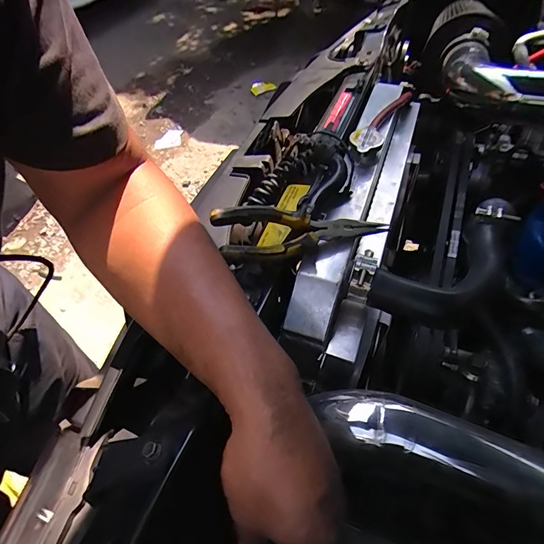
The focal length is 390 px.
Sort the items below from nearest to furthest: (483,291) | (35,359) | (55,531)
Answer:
(55,531) → (483,291) → (35,359)

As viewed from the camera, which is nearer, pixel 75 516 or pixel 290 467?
pixel 290 467

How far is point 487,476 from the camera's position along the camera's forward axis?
0.316 metres

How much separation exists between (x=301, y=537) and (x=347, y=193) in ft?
1.134

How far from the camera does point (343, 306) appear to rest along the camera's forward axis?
1.445 feet

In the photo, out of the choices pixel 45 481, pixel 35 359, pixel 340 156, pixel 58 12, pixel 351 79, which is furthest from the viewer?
pixel 351 79

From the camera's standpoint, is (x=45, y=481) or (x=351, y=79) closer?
(x=45, y=481)

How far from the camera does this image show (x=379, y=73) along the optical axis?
0.704 meters

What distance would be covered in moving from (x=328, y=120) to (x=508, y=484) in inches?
19.06

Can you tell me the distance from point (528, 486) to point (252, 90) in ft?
7.724

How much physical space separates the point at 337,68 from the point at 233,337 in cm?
57.0

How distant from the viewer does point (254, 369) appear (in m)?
0.259

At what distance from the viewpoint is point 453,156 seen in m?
0.658

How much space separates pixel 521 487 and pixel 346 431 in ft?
0.467

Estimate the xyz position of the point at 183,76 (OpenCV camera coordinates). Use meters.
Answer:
(-0.575, -1.267, 2.533)

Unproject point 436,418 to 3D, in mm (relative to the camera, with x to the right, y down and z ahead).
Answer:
(140, 125, 333)

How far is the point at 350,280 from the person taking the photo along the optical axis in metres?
0.393

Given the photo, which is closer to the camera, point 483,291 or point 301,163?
point 483,291

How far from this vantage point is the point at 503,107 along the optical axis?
57.9 cm

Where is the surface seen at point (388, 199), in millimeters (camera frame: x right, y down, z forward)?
(160, -99, 534)

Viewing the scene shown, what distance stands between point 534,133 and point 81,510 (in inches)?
29.56

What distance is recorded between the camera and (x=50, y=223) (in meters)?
1.818

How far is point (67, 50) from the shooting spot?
240mm
